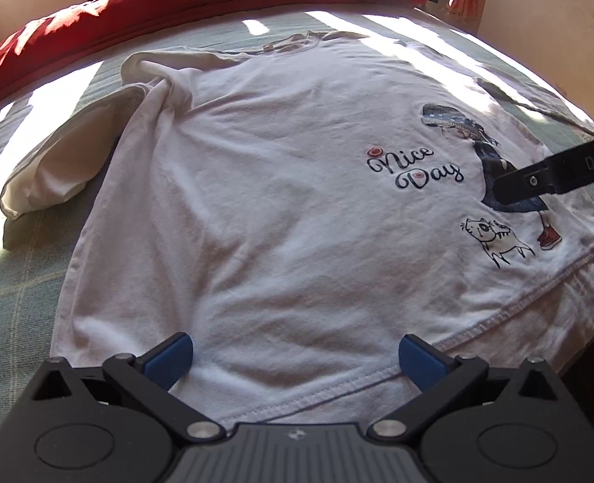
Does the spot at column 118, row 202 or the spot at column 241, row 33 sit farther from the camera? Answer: spot at column 241, row 33
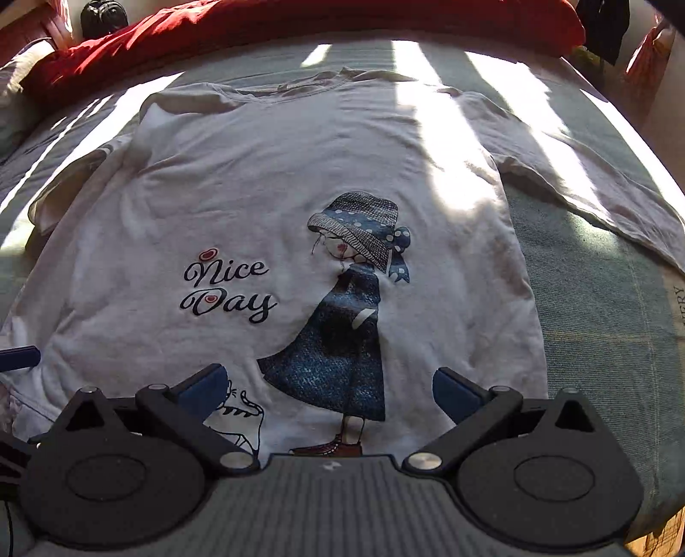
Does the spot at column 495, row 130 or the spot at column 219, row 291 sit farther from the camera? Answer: spot at column 495, row 130
